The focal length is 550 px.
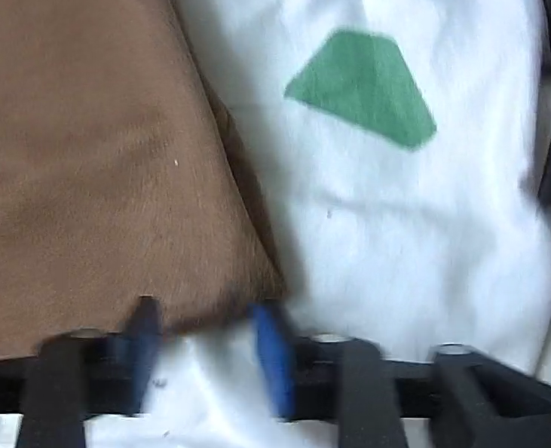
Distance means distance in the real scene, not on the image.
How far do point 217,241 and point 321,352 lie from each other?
0.083m

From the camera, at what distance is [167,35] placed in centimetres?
20.2

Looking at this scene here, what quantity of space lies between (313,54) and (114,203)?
9.2 centimetres

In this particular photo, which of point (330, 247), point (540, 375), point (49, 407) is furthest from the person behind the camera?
point (330, 247)

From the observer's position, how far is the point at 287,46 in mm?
210

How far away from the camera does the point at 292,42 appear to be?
209 mm

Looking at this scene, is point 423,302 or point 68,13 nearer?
point 423,302

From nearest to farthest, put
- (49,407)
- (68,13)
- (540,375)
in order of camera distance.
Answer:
(49,407) < (540,375) < (68,13)

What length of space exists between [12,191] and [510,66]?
19.0 cm

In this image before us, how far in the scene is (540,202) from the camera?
0.504 ft

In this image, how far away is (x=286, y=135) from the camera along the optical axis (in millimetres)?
199

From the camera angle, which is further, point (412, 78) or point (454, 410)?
point (412, 78)

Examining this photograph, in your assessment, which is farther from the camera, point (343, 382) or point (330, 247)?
point (330, 247)

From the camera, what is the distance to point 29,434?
0.206ft

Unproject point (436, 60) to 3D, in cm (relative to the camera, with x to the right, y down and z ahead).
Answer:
(5.9, -5.7, 19.0)

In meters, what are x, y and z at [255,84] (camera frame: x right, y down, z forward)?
(-0.007, -0.052, 0.208)

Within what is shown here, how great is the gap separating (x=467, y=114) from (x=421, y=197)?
0.108ft

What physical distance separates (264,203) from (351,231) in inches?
1.25

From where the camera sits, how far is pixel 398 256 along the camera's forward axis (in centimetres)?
17.7

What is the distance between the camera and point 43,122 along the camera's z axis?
0.207 m

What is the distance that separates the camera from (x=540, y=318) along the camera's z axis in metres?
0.156

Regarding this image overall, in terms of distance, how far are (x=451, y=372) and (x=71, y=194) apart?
0.154m

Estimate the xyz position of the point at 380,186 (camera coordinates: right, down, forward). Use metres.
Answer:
(0.035, -0.012, 0.185)
